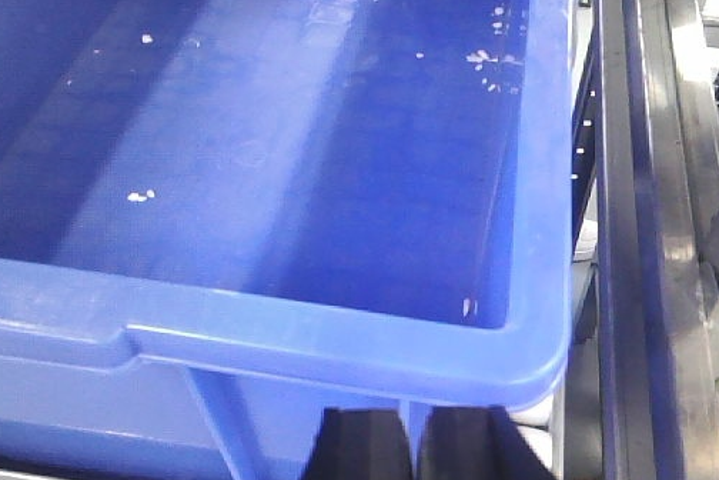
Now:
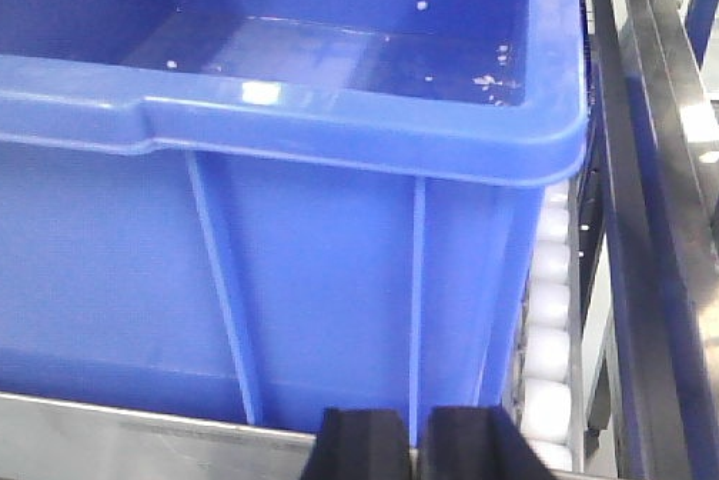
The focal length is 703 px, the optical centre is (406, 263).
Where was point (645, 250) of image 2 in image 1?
[633, 266]
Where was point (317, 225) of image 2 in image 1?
[305, 388]
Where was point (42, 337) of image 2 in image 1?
[43, 438]
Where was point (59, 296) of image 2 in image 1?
[56, 415]
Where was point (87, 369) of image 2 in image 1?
[89, 457]
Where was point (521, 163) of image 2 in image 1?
[504, 394]
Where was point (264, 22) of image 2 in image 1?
out of view
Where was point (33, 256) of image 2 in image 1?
[27, 390]
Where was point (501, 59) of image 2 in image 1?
[496, 26]
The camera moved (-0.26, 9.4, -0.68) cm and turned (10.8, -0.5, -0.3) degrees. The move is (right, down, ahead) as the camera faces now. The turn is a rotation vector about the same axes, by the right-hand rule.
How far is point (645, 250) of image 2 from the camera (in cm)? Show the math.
In image 1: (633, 266)
Lens distortion: small
Corrected for the turn = (633, 266) rotated by (-10.8, 0.5, 0.3) degrees = (644, 402)
Parallax in y = 402 - 250 = 152 px
Pixels from centre = 402 - 263 = 139 px
Depth = (focal length × move down - pixels from centre × move ahead) / parallax = (703 × 9.4 - 139 × (-0.68)) / 152 = (6608.2 - (-94.52)) / 152 = 6702.72 / 152 = 44.1 cm
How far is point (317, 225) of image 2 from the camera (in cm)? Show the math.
In image 1: (305, 388)
Lens distortion: small
Corrected for the turn = (305, 388) rotated by (-10.8, 0.5, 0.3) degrees = (305, 530)
Parallax in y = 530 - 225 = 305 px
Pixels from centre = 530 - 263 = 267 px
Depth = (focal length × move down - pixels from centre × move ahead) / parallax = (703 × 9.4 - 267 × (-0.68)) / 305 = (6608.2 - (-181.56)) / 305 = 6789.76 / 305 = 22.3 cm
